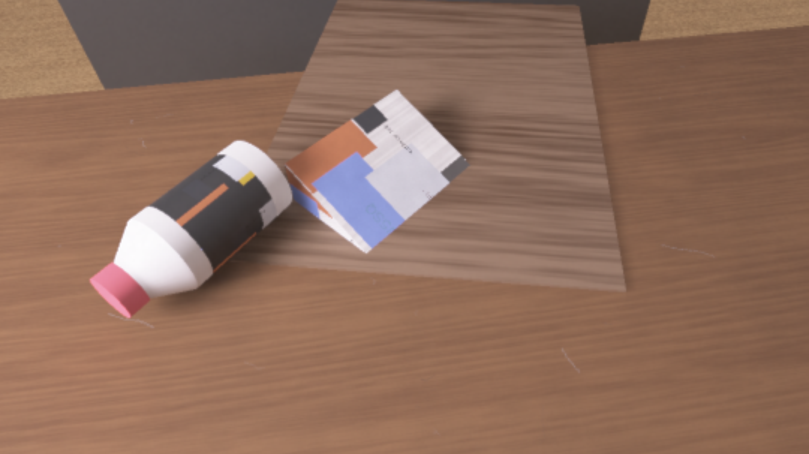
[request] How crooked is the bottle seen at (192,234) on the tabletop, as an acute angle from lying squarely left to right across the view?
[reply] 55°
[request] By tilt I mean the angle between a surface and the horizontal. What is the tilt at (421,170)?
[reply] 25°
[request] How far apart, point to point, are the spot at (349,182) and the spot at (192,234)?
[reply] 10.8 cm
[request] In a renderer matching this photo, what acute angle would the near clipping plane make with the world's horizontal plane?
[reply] 40°
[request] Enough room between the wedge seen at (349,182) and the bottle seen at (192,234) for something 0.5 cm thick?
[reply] yep
